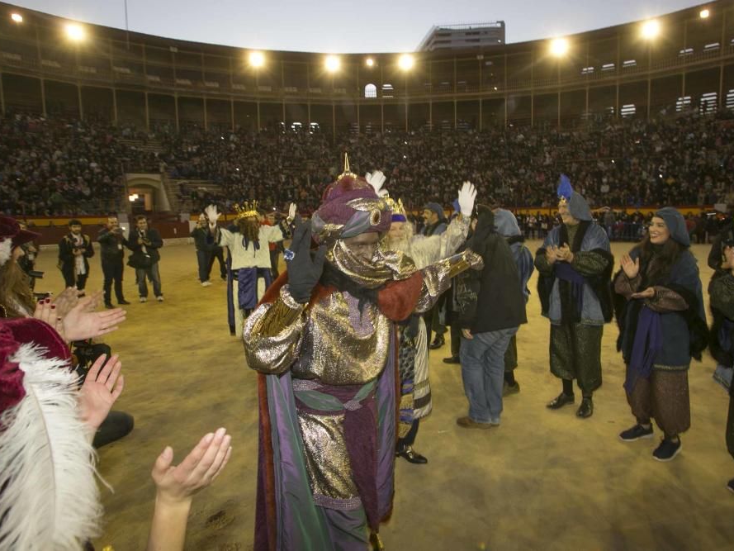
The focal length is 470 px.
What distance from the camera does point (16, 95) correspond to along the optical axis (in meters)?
28.7

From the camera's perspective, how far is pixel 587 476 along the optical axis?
11.7 ft

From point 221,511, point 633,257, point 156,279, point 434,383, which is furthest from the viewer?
point 156,279

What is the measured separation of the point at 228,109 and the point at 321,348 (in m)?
38.2

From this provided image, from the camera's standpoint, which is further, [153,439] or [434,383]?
[434,383]

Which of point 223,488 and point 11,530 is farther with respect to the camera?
point 223,488

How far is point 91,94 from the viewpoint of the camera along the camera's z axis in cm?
3102

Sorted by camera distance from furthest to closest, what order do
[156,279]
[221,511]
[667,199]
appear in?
1. [667,199]
2. [156,279]
3. [221,511]

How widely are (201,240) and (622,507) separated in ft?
33.0

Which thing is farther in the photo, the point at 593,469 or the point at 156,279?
the point at 156,279

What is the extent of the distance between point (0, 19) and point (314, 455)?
3640cm

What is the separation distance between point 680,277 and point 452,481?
230cm

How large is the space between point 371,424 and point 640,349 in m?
2.55

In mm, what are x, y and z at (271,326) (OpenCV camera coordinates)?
(-430, 229, 2067)

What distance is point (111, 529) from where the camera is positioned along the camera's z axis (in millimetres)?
2986

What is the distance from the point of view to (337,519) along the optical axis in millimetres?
2312

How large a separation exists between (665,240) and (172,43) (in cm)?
3663

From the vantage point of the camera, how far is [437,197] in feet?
99.1

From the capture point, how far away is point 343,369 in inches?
86.6

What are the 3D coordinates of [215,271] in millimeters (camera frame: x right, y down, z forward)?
(-4957, -136, 15045)

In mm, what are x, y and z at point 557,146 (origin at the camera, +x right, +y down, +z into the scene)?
(12824, -8687, 31884)

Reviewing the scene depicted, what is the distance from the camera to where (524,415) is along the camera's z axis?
4642mm

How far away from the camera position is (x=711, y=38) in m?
30.3
